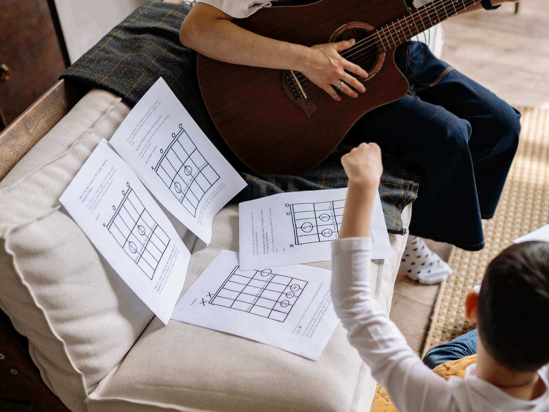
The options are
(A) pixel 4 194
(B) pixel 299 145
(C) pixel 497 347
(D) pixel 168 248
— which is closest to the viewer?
(C) pixel 497 347

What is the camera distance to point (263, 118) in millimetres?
1392

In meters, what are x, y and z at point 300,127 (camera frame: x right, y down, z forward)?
(0.06, -0.19, 1.41)

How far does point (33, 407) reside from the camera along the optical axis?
1068 millimetres

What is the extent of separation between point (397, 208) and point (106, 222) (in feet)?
2.13

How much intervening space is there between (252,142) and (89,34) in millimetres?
1525

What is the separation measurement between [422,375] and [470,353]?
51cm

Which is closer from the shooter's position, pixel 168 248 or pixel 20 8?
pixel 168 248

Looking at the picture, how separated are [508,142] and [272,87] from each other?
0.66 m

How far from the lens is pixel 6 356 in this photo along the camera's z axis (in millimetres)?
992

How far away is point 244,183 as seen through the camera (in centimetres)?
137

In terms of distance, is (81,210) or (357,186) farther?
(81,210)

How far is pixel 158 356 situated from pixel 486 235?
1.20 meters

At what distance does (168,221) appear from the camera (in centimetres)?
119

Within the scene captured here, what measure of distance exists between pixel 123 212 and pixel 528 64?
2.21 meters

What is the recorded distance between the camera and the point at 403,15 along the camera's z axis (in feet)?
4.49

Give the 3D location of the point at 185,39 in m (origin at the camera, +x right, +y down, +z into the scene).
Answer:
(-0.20, -0.38, 1.32)

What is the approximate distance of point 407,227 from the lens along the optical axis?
1309mm

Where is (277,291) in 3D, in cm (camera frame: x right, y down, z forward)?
(1, 17, 111)

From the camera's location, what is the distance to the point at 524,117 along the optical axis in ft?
7.45

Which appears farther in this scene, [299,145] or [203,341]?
[299,145]

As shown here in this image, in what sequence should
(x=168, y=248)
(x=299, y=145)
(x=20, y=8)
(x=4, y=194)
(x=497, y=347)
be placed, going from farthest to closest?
(x=20, y=8) > (x=299, y=145) > (x=168, y=248) > (x=4, y=194) > (x=497, y=347)

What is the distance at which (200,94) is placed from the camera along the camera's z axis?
1405mm
